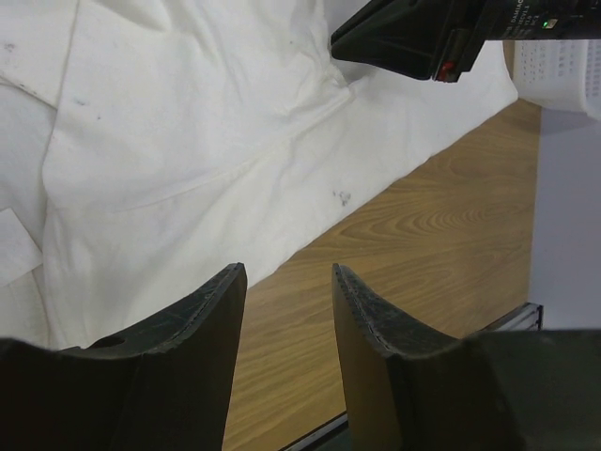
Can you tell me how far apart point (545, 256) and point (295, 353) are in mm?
684

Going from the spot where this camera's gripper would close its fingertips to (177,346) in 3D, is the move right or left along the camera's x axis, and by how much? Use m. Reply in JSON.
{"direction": "left", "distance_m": 0.018}

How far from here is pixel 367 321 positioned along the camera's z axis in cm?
8.6

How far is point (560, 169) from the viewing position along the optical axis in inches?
28.50

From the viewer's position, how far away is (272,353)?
0.301m

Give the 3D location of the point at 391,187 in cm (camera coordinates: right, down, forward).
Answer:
(9.4, -4.6, 39.3)

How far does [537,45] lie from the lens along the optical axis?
0.554 meters

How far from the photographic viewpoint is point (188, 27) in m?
0.226

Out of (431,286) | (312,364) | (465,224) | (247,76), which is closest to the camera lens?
(247,76)

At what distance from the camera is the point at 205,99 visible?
9.48 inches

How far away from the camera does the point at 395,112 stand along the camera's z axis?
0.380 meters

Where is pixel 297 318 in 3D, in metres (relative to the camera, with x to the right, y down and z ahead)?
(-0.005, 0.076, 0.315)

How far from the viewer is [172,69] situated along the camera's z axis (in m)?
0.225

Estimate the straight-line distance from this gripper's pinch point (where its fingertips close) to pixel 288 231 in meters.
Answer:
0.149

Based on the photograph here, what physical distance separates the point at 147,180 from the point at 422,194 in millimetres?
319

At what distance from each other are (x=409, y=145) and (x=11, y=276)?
0.362 m

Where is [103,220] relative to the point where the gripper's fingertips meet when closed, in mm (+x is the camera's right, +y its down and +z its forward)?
(-102, -22, 49)

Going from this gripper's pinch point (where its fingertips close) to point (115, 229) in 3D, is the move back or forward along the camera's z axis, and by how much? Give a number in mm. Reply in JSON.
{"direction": "forward", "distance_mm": 52}

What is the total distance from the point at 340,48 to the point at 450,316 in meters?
0.392

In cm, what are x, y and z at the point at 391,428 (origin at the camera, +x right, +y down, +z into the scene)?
(1.5, 3.3, 6.0)

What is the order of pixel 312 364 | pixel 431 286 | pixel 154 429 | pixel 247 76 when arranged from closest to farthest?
pixel 154 429 → pixel 247 76 → pixel 312 364 → pixel 431 286

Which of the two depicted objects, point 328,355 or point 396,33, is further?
point 328,355

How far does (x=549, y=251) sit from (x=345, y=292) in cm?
82.0

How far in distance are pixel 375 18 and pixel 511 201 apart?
49.9cm

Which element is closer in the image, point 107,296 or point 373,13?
point 107,296

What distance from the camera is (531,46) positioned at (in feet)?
1.839

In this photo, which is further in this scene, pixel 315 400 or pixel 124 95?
pixel 315 400
